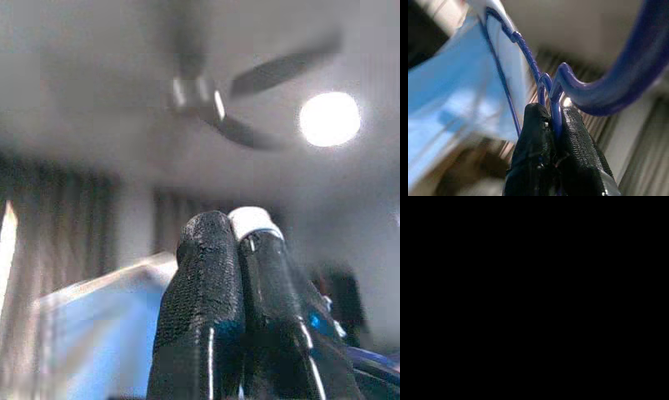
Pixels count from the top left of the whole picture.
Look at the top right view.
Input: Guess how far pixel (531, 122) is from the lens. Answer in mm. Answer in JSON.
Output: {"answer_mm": 69}
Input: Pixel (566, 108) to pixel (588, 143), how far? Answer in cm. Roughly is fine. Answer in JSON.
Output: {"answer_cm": 2}
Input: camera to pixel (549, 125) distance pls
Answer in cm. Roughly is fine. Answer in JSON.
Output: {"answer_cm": 7}
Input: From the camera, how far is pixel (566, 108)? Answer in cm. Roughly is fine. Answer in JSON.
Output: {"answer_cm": 8}
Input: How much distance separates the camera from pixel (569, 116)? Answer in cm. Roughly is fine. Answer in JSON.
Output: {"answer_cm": 7}
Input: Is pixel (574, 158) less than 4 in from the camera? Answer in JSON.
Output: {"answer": true}
